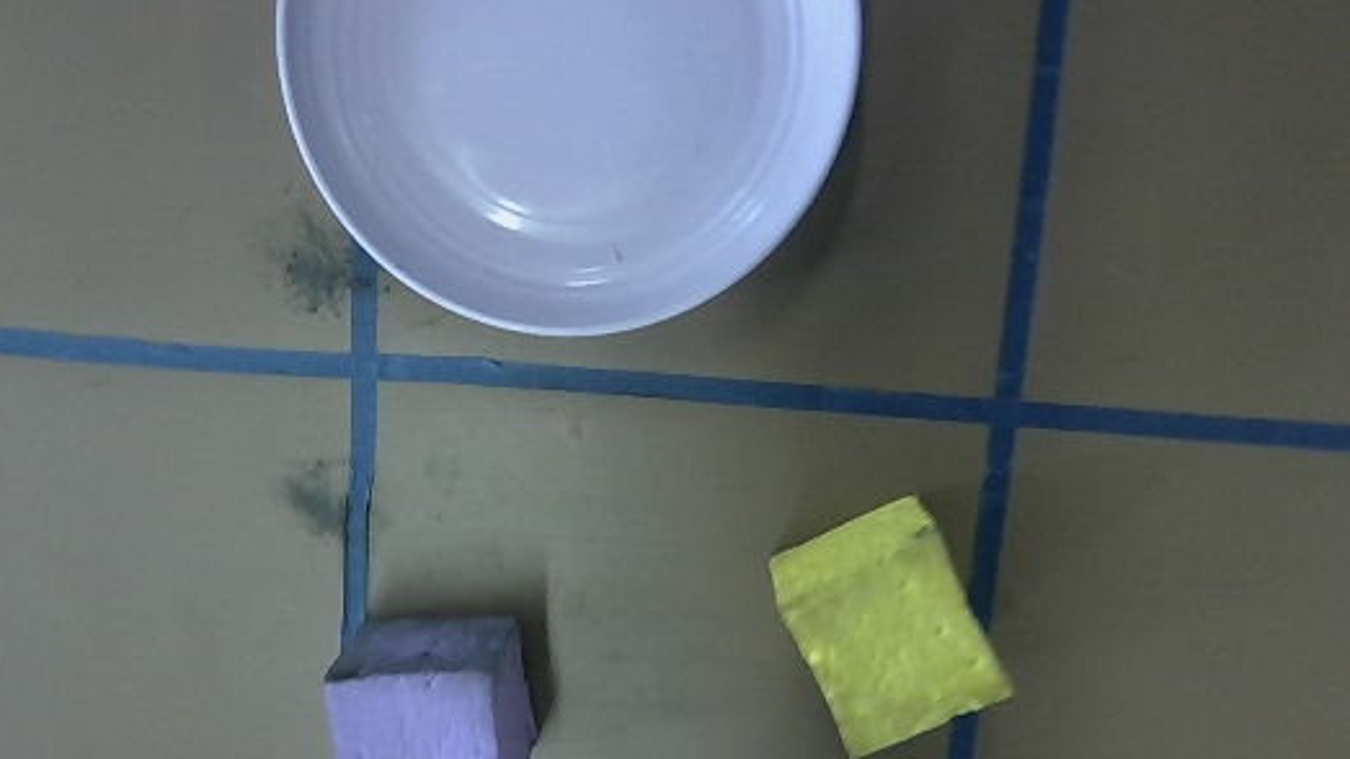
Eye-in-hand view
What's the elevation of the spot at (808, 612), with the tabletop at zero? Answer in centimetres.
~5.9 cm

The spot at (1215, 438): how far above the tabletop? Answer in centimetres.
~0.0 cm

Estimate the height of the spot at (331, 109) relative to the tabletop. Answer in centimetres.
~1.5 cm

